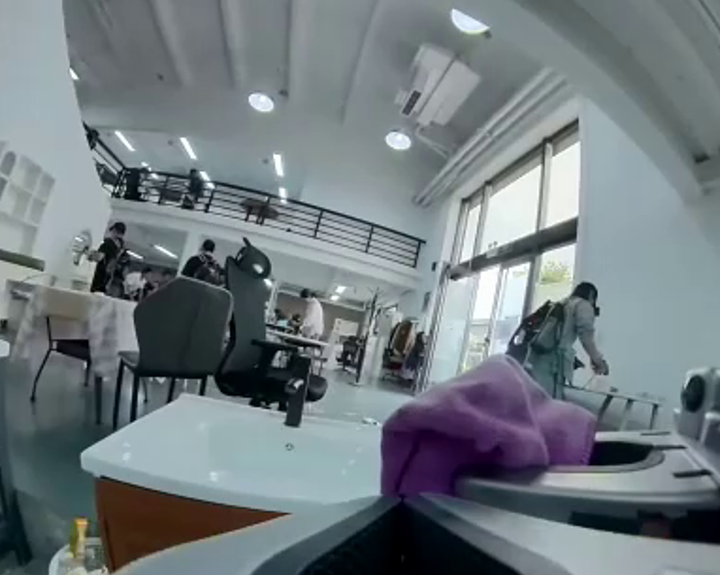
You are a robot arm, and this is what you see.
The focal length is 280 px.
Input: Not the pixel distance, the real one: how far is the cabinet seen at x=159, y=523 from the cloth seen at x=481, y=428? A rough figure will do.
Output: 0.5 metres.
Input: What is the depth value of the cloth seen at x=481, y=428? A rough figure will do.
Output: 0.1 metres.
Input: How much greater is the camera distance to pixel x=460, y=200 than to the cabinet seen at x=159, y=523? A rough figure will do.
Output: 5.9 metres.
